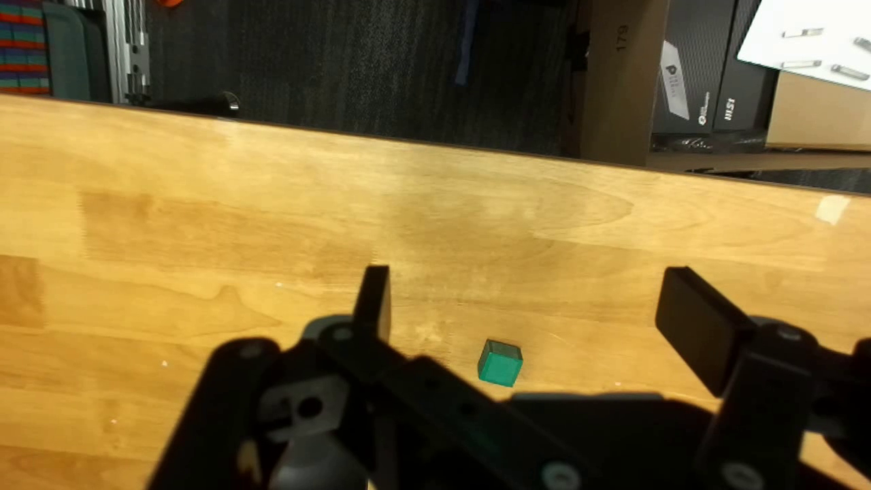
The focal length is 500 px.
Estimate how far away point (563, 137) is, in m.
1.120
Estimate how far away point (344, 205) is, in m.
0.453
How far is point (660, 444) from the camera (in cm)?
8.4
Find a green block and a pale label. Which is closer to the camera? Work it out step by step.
Green block: at (501, 368), depth ≈ 47.9 cm
Pale label: at (675, 82), depth ≈ 97.4 cm
Comparison: 47.9 < 97.4
Answer: green block
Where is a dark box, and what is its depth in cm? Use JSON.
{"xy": [708, 48], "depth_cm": 95.3}
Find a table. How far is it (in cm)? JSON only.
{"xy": [203, 238], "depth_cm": 46.6}
